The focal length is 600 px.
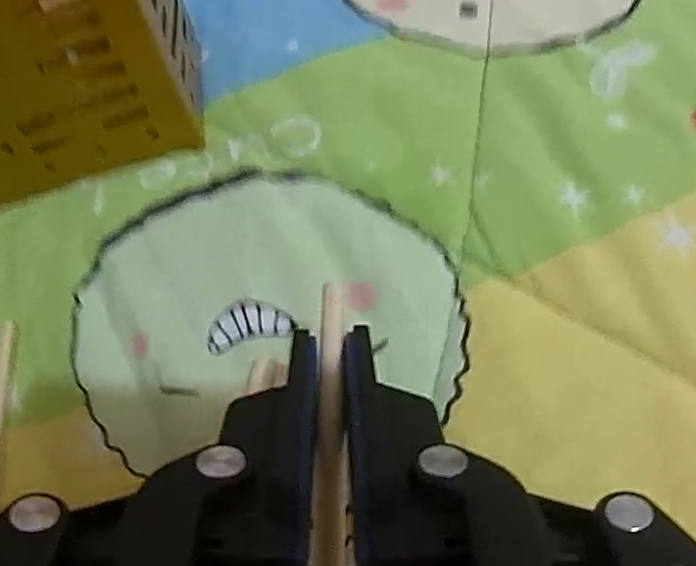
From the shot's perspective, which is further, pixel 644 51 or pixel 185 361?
pixel 644 51

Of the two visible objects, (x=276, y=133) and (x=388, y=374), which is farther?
(x=276, y=133)

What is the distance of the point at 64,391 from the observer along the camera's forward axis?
0.550 feet

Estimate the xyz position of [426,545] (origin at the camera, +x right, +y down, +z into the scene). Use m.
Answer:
(0.010, 0.033, 0.070)

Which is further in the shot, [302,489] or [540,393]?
[540,393]

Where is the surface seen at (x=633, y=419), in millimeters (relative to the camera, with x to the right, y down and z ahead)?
(71, 36, 137)

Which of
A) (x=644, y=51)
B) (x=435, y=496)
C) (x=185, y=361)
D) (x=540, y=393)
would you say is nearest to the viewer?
(x=435, y=496)

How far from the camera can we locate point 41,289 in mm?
190

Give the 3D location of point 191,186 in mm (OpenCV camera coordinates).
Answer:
(-54, -32, 202)

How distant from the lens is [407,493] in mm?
78

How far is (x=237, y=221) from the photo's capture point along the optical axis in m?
0.190

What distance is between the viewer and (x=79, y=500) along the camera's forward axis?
0.150 meters

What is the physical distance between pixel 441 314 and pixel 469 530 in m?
0.098

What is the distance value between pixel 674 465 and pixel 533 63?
14.4cm

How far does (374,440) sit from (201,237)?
12.0 centimetres

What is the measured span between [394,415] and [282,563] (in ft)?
0.107

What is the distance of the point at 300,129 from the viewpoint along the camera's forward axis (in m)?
0.207

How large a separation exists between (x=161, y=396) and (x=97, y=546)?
0.321 feet

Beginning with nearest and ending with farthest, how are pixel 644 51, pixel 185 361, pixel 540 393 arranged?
pixel 540 393 → pixel 185 361 → pixel 644 51

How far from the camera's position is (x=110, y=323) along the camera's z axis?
0.177 m

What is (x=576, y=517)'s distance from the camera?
74mm

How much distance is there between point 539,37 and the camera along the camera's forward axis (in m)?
0.205

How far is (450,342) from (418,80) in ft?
0.330
